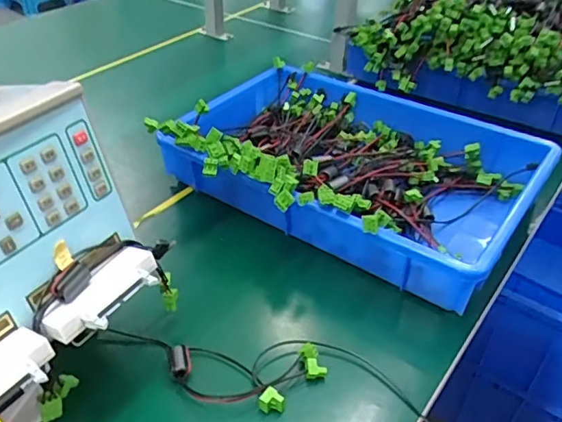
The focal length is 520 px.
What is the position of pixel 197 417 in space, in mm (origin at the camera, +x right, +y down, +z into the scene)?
(-72, 178, 449)

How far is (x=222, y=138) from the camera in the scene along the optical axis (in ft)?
2.08

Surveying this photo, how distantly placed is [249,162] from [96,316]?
25.9 cm

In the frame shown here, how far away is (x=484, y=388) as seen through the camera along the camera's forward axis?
111.5 cm

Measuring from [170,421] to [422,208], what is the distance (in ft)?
1.26

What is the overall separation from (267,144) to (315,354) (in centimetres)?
32.3

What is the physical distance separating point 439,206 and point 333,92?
23.6 centimetres

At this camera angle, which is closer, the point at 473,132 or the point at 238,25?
the point at 473,132

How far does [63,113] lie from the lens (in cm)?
38.1

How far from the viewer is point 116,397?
0.46m

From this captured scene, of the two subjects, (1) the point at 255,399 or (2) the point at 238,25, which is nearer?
(1) the point at 255,399

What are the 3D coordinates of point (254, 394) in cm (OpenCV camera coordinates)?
(-2.3, 16.2, 46.2)

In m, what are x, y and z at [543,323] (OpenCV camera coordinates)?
(0.461, 0.198, 0.954)

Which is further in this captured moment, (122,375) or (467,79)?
(467,79)

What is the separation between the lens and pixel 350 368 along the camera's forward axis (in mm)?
498

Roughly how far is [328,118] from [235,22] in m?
0.47

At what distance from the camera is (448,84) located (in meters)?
0.85

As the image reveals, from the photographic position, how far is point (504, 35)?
2.697 ft

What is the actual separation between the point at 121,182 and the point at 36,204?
0.39 meters

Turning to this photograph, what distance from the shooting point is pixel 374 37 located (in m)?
0.85

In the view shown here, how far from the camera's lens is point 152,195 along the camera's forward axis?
2.383ft

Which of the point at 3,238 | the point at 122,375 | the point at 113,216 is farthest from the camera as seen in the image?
the point at 122,375

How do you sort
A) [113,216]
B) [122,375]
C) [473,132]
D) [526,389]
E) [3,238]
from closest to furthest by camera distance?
[3,238] → [113,216] → [122,375] → [473,132] → [526,389]
